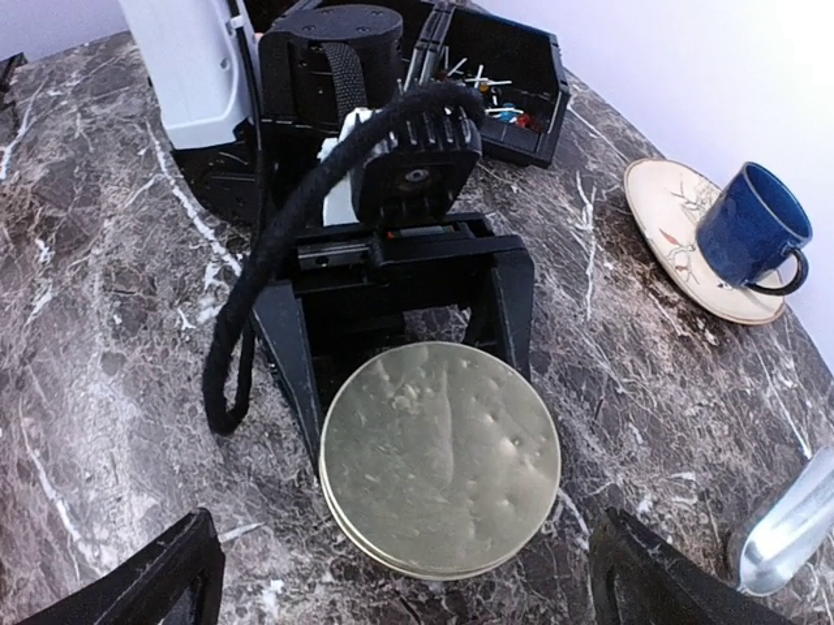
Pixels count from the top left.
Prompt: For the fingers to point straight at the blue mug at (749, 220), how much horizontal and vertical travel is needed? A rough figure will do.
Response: right 28 cm; up 3 cm

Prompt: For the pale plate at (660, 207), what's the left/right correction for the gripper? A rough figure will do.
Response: right 24 cm

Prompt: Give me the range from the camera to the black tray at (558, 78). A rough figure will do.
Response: 33 cm

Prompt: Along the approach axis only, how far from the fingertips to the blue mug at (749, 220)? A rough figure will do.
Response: 23 cm

